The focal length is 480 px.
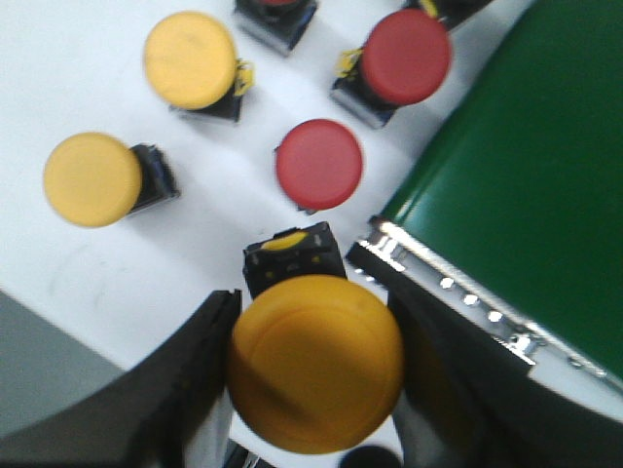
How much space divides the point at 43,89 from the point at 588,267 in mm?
289

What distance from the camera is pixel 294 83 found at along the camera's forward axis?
0.270m

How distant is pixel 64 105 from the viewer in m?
0.262

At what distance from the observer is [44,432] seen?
0.202 ft

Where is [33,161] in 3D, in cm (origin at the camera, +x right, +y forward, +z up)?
(-15.2, 26.2, 2.8)

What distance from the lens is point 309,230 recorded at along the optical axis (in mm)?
138

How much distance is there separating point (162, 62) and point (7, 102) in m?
0.124

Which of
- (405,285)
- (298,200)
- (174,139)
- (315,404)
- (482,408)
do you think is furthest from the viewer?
(174,139)

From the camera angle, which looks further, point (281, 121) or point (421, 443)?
point (281, 121)

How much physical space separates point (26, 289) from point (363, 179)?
0.197 m

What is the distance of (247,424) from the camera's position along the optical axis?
10.0 cm

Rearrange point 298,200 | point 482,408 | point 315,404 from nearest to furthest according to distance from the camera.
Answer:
point 482,408 → point 315,404 → point 298,200

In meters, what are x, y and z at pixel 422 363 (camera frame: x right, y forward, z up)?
(0.022, 0.095, -0.030)

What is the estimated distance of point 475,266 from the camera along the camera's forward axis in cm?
21.3

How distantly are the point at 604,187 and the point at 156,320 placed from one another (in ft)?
0.778

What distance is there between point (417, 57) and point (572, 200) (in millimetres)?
95

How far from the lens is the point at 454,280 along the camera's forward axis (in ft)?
0.696

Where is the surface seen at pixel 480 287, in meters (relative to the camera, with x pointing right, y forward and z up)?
(0.074, 0.212, -0.033)

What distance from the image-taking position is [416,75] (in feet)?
0.654

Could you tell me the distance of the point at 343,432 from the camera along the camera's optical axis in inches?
3.82

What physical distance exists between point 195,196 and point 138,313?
7.3cm

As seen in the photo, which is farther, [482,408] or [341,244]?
[341,244]
